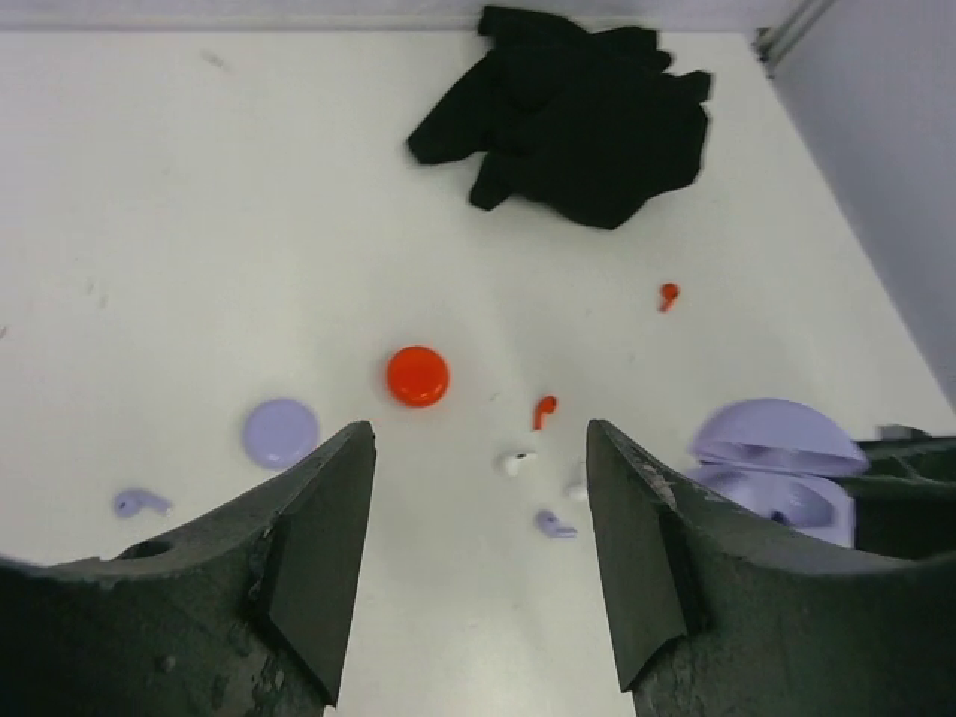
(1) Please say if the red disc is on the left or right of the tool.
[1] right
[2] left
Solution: [2] left
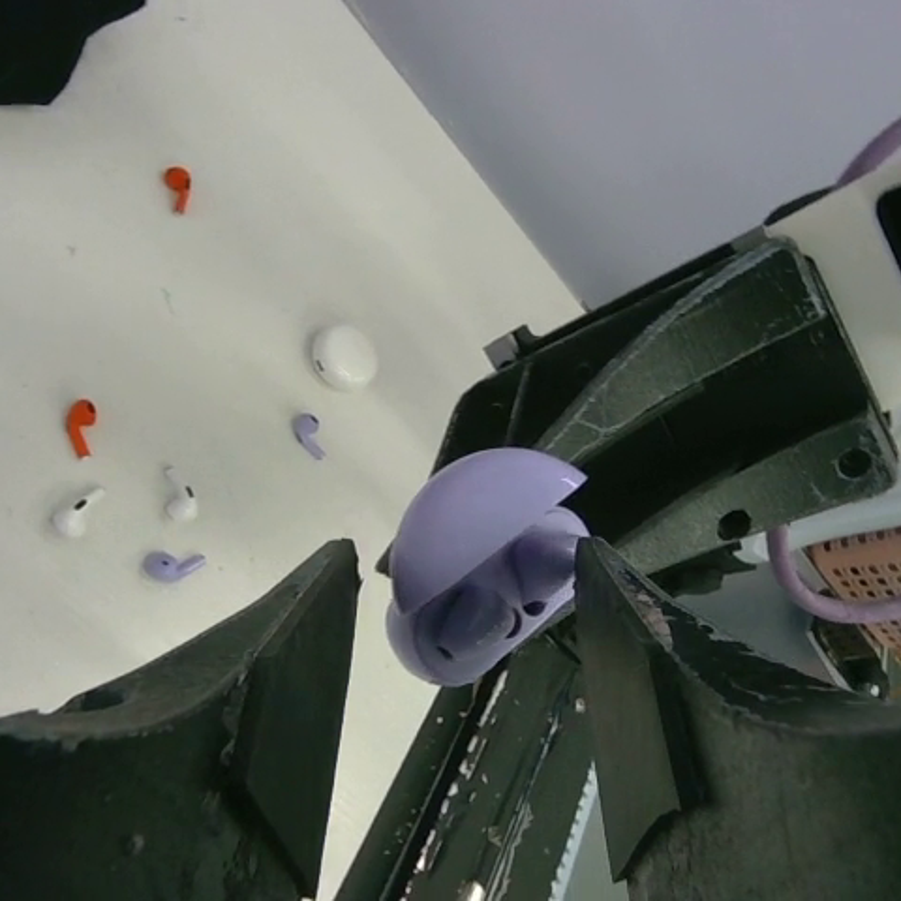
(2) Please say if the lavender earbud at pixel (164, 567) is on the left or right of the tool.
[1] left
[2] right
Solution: [1] left
